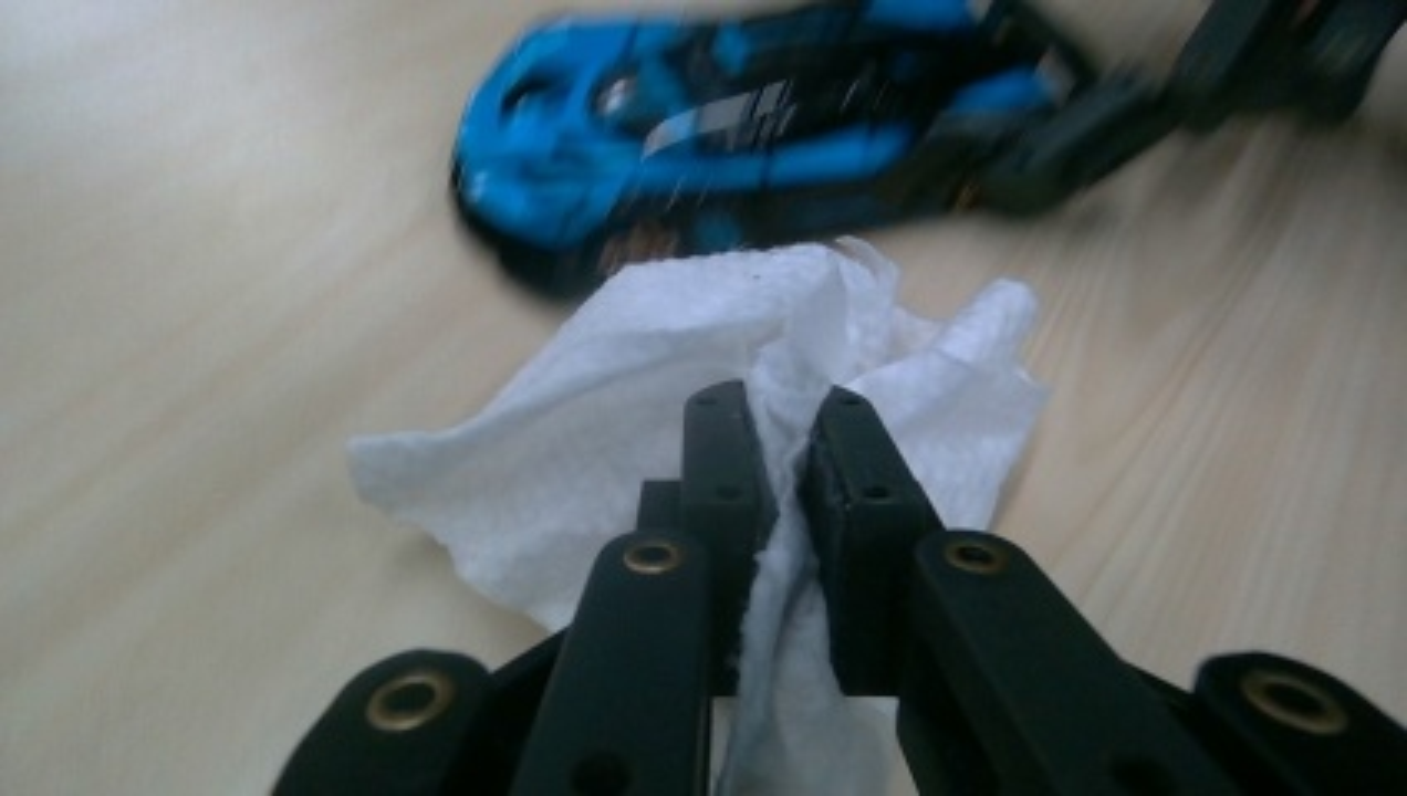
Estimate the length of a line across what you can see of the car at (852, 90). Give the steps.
Physical size ≈ 15.0 cm
Edge pixels: (453, 181), (1068, 41)
Apparent size = √((1068 − 453)² + (181 − 41)²) = 631 px
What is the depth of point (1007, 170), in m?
0.164
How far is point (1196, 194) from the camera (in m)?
0.198
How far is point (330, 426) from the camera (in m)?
0.134
